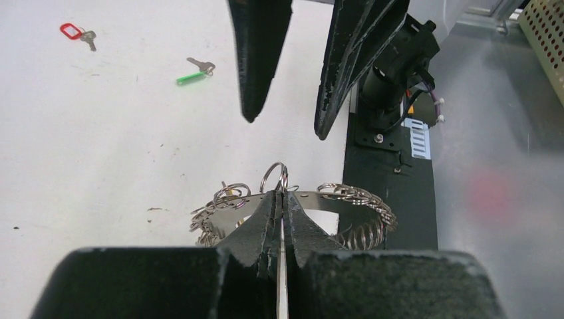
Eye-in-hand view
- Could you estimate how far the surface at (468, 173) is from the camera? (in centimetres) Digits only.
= 42.0
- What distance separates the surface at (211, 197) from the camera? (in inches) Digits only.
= 14.8
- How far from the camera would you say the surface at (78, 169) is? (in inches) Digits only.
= 15.0
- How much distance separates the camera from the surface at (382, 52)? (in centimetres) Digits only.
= 36.7
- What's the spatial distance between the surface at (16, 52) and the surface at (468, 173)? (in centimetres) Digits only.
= 74.5
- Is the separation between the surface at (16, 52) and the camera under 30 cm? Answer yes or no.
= no
